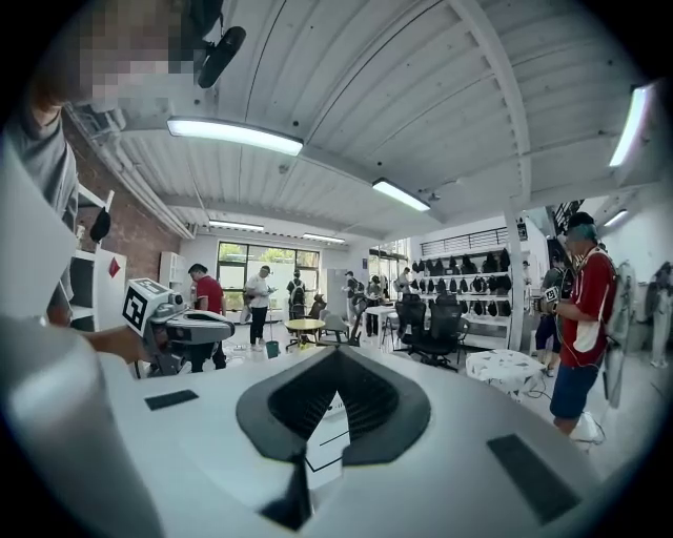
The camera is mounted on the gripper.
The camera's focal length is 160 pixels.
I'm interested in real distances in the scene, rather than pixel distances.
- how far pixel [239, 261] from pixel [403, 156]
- 492 centimetres.
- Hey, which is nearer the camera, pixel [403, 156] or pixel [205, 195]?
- Pixel [403, 156].
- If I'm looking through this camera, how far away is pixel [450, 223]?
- 320 centimetres.
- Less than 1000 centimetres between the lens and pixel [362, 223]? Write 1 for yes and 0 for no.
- 1
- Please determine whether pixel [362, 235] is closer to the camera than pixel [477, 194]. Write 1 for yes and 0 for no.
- 0
